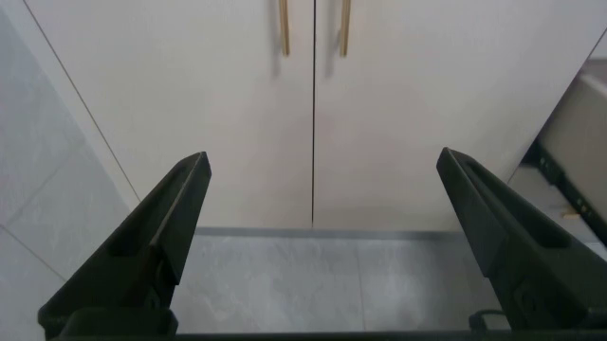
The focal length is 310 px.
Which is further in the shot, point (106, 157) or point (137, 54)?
point (106, 157)

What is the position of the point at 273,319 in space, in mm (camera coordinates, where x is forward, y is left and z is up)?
(692, 61, -326)

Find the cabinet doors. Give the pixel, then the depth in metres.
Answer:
(313, 95), 0.498 metres

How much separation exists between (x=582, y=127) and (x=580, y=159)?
5.0cm

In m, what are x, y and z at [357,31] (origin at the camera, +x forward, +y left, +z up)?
(0.426, -0.077, 0.197)

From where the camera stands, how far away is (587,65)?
1.513ft

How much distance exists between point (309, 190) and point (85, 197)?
42.4cm

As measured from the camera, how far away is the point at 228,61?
45.9cm

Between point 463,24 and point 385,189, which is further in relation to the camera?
point 385,189

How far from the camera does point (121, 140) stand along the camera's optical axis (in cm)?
56.3

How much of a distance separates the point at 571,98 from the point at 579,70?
4.3 centimetres

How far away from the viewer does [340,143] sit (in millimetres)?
565

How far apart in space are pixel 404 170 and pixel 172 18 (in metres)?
0.472

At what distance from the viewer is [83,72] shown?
0.474m

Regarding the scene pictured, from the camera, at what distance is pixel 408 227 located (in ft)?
2.432

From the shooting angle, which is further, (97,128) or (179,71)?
(97,128)

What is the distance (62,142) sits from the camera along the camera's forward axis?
512mm

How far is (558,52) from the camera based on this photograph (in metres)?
0.442
